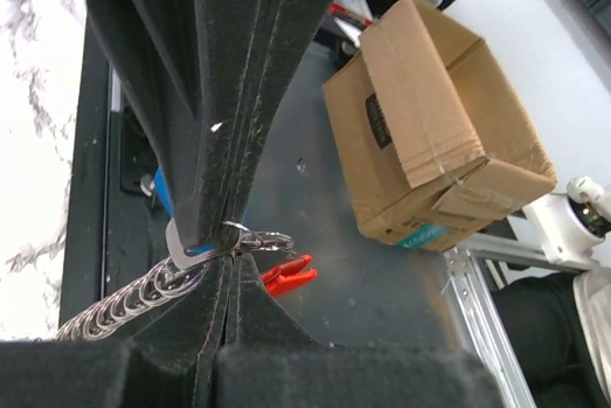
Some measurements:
The cardboard box is at a depth of 0.50 m.
The span of the cardboard box from edge to edge is 0.28 m.
